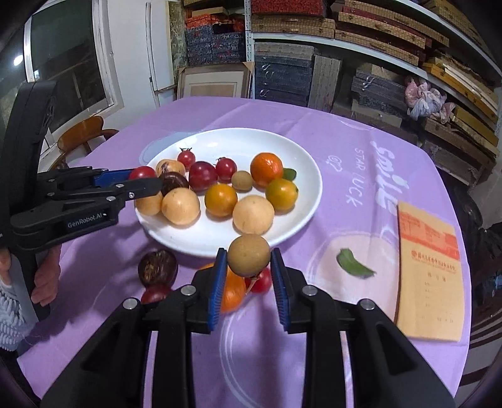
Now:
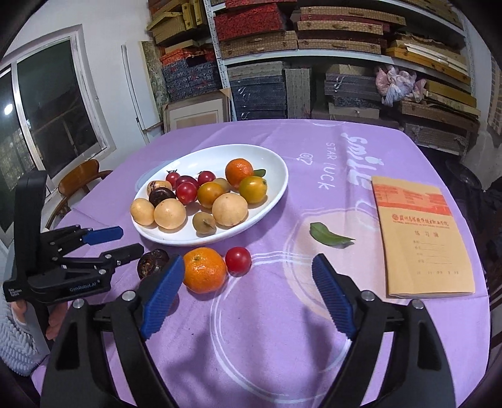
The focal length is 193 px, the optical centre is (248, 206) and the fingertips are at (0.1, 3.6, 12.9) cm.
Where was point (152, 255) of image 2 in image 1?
[156, 258]
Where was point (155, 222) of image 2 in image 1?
[162, 213]
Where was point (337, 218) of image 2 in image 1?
[362, 243]
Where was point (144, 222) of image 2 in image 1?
[149, 212]
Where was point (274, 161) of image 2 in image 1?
[308, 164]
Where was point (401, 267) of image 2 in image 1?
[410, 309]
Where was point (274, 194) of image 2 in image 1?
[304, 205]
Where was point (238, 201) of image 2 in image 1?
[266, 209]
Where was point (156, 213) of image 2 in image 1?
[165, 203]
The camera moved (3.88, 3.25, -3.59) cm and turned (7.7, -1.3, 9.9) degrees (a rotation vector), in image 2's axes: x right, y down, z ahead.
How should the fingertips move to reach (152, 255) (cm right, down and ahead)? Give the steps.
In image 1: (156, 258)
Lens distortion: large, but it mostly cancels out here
Without the rotation = (156, 258) rotated by (-7.7, 1.3, -9.9) degrees = (170, 302)
Disparity in y = 302 - 255 = 47 px
Pixels from centre = 302 - 206 = 96 px
Depth = (focal length * move down - pixels from centre * move ahead) / disparity = (193 * 3.25 - 96 * (-3.59)) / 47 = (627.25 - (-344.64)) / 47 = 971.89 / 47 = 20.7 cm
Right of the camera ~ -11.6 cm
Down from the camera ~ 6.0 cm
From the fingertips = (right, down, depth) - fingertips = (-11.6, 6.0, 20.7) - (0.1, 3.6, 12.9) = (-11.7, 2.4, 7.8) cm
Between the fingers? no
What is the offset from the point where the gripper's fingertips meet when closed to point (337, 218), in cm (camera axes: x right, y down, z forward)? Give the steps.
In image 1: (362, 243)
Lens distortion: too large to triangulate
Depth ~ 23.6 cm
Right of the camera ~ 11.8 cm
Down from the camera ~ 1.6 cm
From the fingertips = (right, down, depth) - fingertips = (11.8, 1.6, 23.6) - (0.1, 3.6, 12.9) = (11.7, -2.0, 10.7) cm
Between the fingers? no
